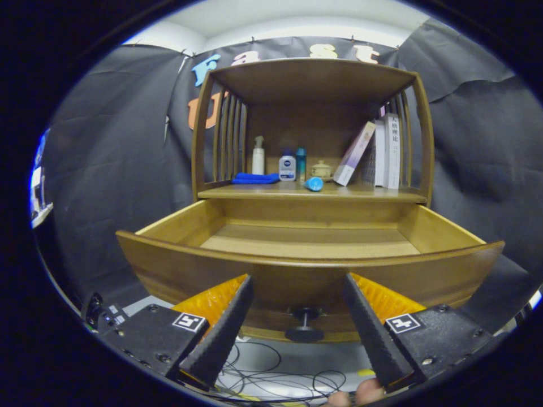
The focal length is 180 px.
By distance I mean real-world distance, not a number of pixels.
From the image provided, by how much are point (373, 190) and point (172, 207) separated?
4.325 ft

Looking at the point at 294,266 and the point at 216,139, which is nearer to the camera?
the point at 294,266

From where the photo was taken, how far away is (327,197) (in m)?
0.346

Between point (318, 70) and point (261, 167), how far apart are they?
449mm

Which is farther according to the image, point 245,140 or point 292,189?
point 245,140

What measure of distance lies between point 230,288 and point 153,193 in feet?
4.119

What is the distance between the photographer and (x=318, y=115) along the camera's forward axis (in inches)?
24.66

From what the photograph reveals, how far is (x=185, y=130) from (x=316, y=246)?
3.940ft

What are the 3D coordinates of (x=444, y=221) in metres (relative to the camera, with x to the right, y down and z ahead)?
(0.286, 0.034, 0.200)

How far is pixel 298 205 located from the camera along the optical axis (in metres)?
0.445

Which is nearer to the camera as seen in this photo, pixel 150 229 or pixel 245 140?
pixel 150 229

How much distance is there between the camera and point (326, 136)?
2.100 ft

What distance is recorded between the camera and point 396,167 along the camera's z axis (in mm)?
421

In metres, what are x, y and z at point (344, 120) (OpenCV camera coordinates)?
(0.270, -0.378, 0.604)

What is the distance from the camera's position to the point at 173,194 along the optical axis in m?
1.225

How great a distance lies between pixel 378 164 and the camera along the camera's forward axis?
46.3 centimetres

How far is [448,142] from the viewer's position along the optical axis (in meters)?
0.570
